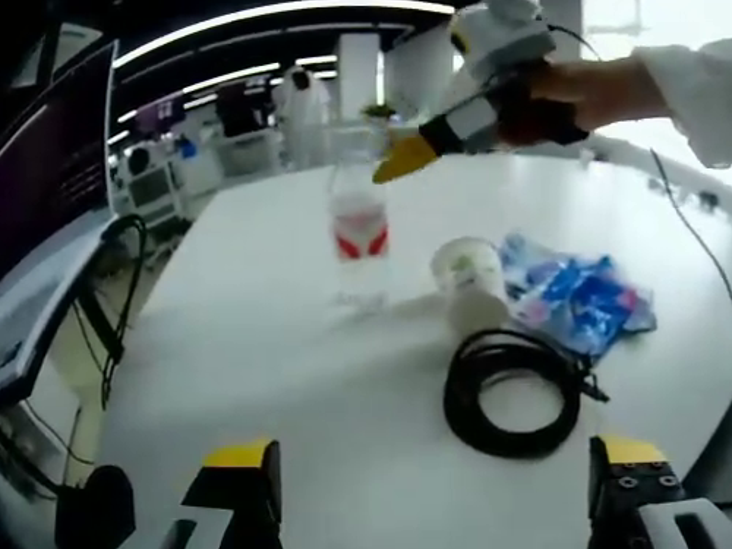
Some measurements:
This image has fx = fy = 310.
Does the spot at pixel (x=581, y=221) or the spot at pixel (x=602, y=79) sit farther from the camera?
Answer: spot at pixel (x=581, y=221)
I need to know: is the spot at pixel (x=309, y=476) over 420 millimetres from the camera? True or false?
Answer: false
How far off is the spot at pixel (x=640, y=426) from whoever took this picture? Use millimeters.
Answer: 146
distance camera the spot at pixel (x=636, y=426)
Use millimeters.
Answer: 148
